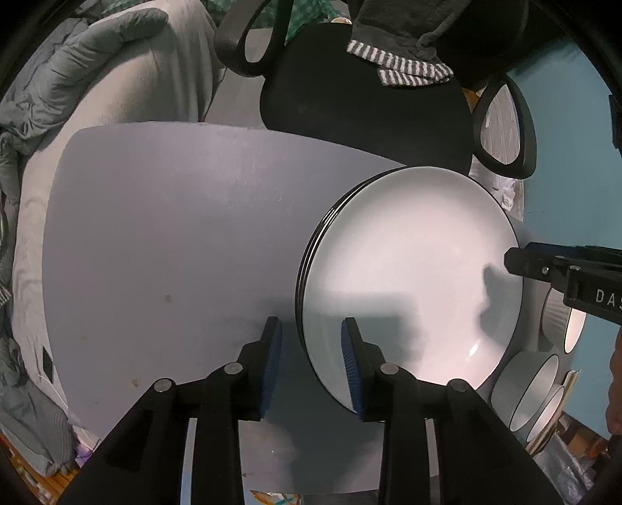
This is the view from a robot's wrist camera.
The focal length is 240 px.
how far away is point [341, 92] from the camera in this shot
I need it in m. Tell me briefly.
Looking through the camera, point [341, 92] is about 0.356 m away.

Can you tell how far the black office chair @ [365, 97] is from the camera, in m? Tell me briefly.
The black office chair @ [365, 97] sits 0.363 m from the camera.

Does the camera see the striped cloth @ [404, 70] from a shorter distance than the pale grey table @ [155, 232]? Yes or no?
No

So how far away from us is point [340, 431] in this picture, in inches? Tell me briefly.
Seen from the camera, point [340, 431] lies at a depth of 7.0 in.

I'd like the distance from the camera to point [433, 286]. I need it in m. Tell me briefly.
Seen from the camera, point [433, 286] lies at a depth of 0.152 m.

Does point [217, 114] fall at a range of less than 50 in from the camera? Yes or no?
Yes

